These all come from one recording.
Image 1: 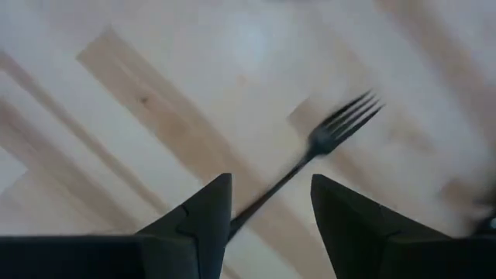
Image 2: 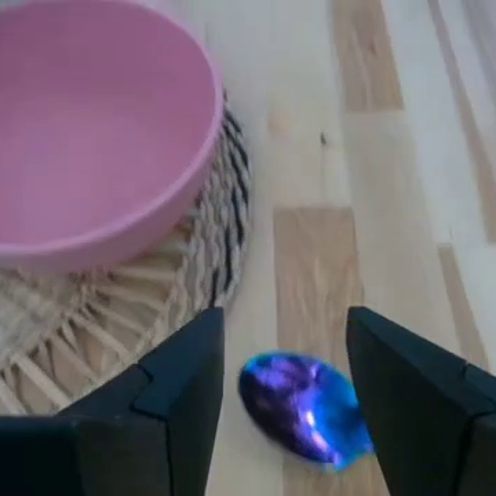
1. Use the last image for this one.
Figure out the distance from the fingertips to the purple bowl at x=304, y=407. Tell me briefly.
From the end effector fingertips to the purple bowl at x=304, y=407 it is 0.090 metres.
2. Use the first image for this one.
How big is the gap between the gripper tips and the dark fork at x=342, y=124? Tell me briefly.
Measured from the fingertips, the dark fork at x=342, y=124 is 0.141 metres away.
